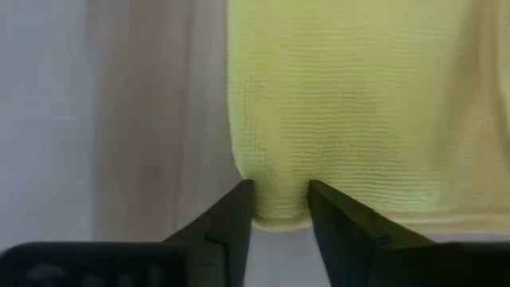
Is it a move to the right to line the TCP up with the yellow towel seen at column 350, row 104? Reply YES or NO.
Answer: YES
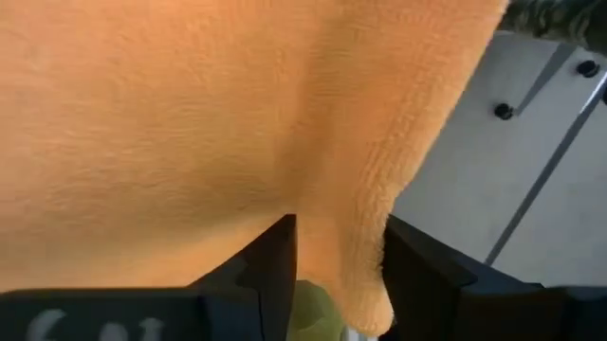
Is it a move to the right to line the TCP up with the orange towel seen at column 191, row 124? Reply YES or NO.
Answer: NO
